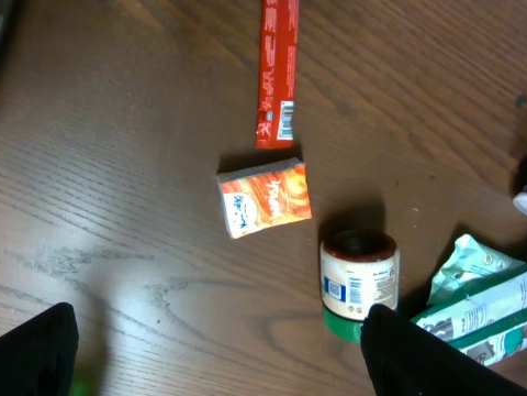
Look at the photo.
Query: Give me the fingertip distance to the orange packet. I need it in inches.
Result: Roughly 8.1 inches.
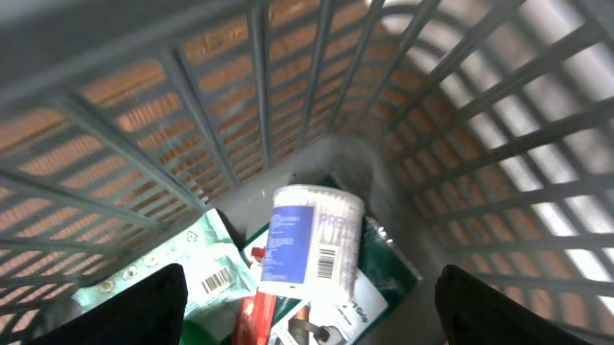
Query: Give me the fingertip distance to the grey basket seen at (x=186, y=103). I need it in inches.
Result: Roughly 3.7 inches.
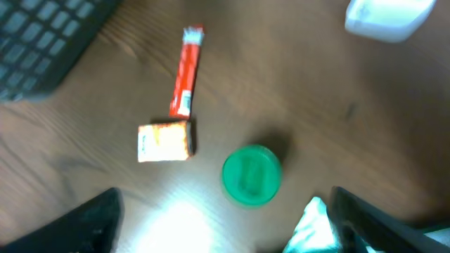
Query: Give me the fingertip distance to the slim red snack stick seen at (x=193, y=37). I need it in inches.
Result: Roughly 13.0 inches.
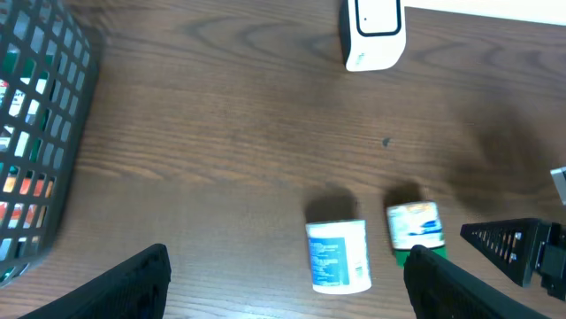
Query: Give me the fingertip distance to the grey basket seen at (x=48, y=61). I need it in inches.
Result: Roughly 15.8 inches.
